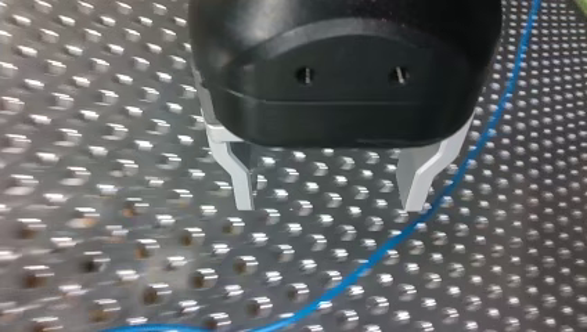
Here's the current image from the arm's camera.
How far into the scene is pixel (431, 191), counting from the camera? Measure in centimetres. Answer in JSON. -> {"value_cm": 26.4}
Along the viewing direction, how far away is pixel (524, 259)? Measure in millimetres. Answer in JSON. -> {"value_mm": 271}
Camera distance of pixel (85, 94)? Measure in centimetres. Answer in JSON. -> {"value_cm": 20.3}
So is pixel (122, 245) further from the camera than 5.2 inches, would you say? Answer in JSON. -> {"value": true}
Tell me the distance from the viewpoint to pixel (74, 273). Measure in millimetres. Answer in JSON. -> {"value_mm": 165}
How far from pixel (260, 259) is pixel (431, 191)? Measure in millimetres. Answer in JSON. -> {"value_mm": 124}
